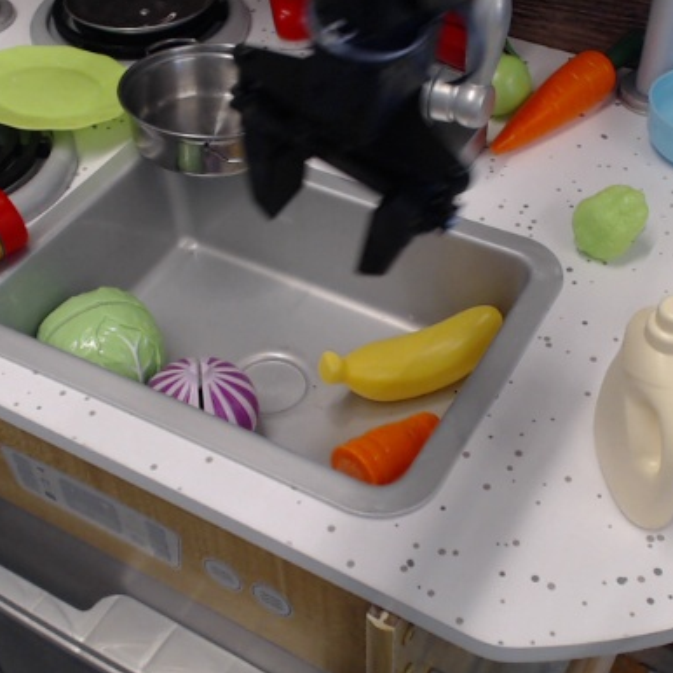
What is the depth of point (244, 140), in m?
0.408
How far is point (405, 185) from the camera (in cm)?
38.8
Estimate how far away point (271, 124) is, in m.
0.402
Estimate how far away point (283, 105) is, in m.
0.403
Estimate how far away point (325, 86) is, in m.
0.367
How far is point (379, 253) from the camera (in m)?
0.411
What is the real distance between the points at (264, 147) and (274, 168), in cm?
1.6
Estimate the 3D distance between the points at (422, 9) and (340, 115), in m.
0.058
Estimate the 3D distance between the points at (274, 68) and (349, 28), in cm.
5.8
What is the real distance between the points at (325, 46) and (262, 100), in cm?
6.5
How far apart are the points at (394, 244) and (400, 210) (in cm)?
1.9
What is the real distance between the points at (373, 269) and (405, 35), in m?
0.104
